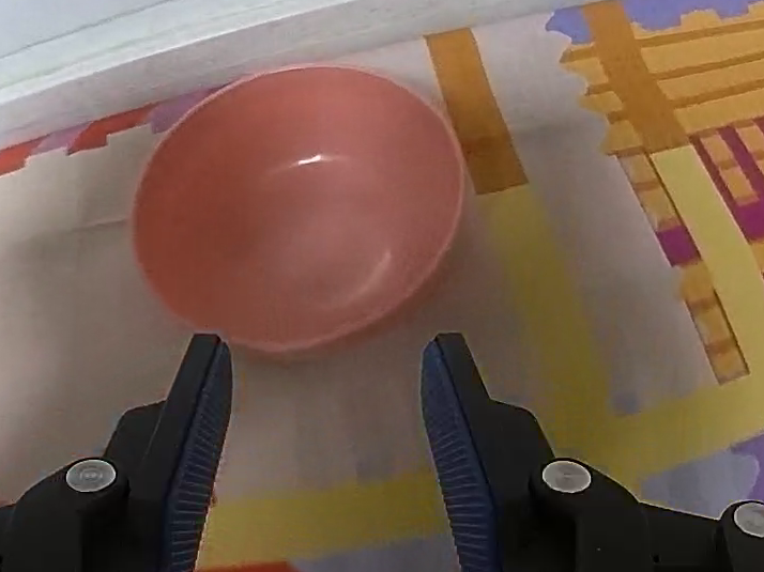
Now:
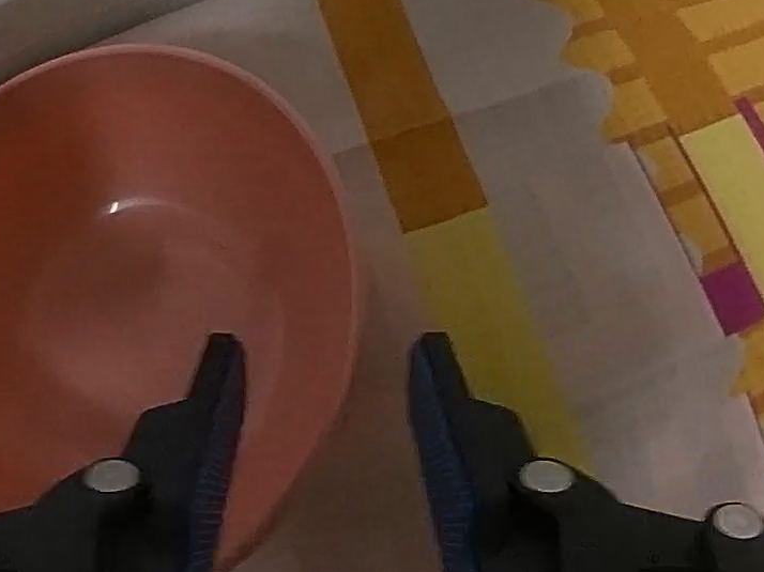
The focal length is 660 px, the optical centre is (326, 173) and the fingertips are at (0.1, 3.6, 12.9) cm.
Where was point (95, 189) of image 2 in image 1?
[296, 148]
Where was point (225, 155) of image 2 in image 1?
[385, 129]
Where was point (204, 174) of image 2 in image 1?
[373, 141]
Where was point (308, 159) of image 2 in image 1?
[444, 136]
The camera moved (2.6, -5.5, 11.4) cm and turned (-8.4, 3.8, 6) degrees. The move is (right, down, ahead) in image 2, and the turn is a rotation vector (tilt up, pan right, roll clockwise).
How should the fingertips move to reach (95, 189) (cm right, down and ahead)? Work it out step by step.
In image 1: (296, 148)
Lens distortion: too large to triangulate
Depth ≈ 16.8 cm
Right of the camera ≈ -6.1 cm
Down from the camera ≈ 0.4 cm
From the fingertips = (right, down, depth) - fingertips = (-6.1, 0.4, 16.8) - (0.1, 3.6, 12.9) = (-6.2, -3.2, 3.9) cm
Between the fingers? no
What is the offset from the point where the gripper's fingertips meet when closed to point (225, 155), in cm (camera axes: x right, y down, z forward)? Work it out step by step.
In image 1: (385, 129)
Lens distortion: small
Corrected for the turn = (385, 129) rotated by (8.4, -3.8, -6) degrees = (332, 27)
Parallax in y = 27 - 155 = -128 px
Pixels from centre = 27 - 173 = -146 px
Depth = (focal length · move down - pixels from centre · move ahead) / parallax = (660 · (-5.5) - (-146) · 11.4) / (-128) = (-3630 - (-1664.4)) / (-128) = -1965.6 / (-128) = 15.4 cm
Right of the camera = (x - centre x) · depth / focal length = (225 - 326) · 15.4 / 660 = -2.4 cm
Down from the camera = (y - centre y) · depth / focal length = (155 - 173) · 15.4 / 660 = -0.4 cm
From the fingertips = (right, down, depth) - fingertips = (-2.4, -0.4, 15.4) - (0.1, 3.6, 12.9) = (-2.5, -4.0, 2.5) cm
Between the fingers? no
